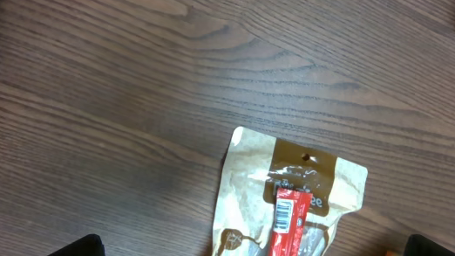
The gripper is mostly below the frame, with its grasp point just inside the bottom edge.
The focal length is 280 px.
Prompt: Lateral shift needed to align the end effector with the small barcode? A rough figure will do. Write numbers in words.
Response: Right by three centimetres.

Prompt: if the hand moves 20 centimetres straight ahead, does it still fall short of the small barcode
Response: Nope.

